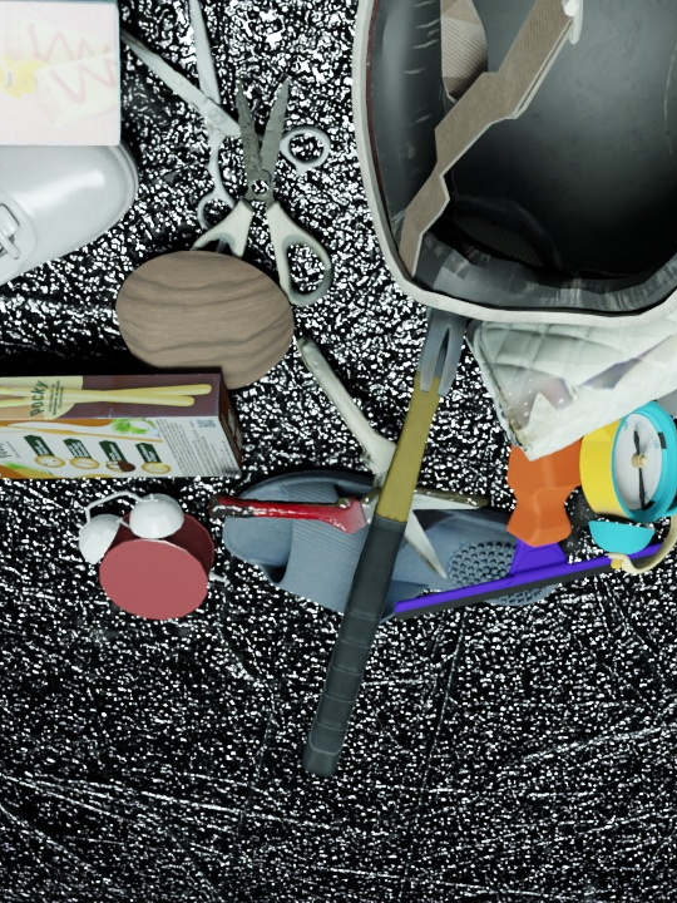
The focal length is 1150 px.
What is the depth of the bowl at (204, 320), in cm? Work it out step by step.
Opposite edges: (117, 320), (294, 320)
Actual size parallel to the image plane ≈ 11.7 cm
Size in pixels = 294 − 117 = 177 px
Distance = focal length × actual size ÷ size in pixels = 1150 × 11.7 ÷ 177 = 76.0 cm
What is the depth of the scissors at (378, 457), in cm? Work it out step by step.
Opposite edges: (293, 340), (474, 507)
Actual size parallel to the image plane ≈ 17.2 cm
Size in pixels = √((474 − 293)² + (507 − 340)²) = 246 px
Distance = focal length × actual size ÷ size in pixels = 1150 × 17.2 ÷ 246 = 80.4 cm
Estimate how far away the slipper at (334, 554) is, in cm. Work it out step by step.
Opposite edges: (221, 541), (513, 541)
Actual size parallel to the image plane ≈ 21.8 cm
Size in pixels = 513 − 221 = 292 px
Distance = focal length × actual size ÷ size in pixels = 1150 × 21.8 ÷ 292 = 85.9 cm
